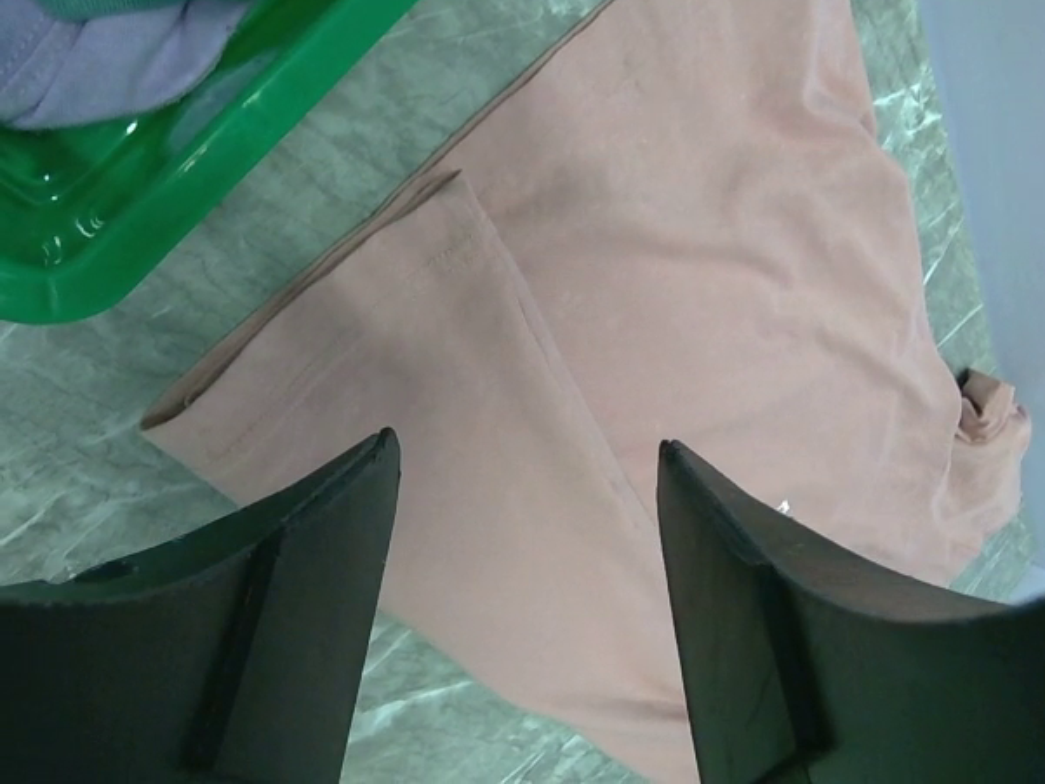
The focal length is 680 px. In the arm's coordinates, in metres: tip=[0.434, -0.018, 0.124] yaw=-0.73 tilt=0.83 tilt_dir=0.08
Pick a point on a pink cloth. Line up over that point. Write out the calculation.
Pink cloth: at (666, 249)
Where the gripper would land: (347, 342)
Gap right in the picture ≈ 0.146 m
Gap up in the picture ≈ 0.021 m
Picture right, in the arm's axes = (cos(yaw), sin(yaw)) = (cos(-0.73), sin(-0.73)) = (0.745, -0.667)
Picture up, in the arm's axes = (-sin(yaw), cos(yaw)) = (0.667, 0.745)
Move = gap right × picture right + gap up × picture up = 0.146 × (0.745, -0.667) + 0.021 × (0.667, 0.745) = (0.123, -0.082) m
New position = tip + move = (0.434, -0.018) + (0.123, -0.082) = (0.557, -0.100) m
Length of the move = √(0.123² + (-0.082)²) = 0.148 m
Lined up before the move (within 0.02 m)? 0.148 ≥ 0.02, so no
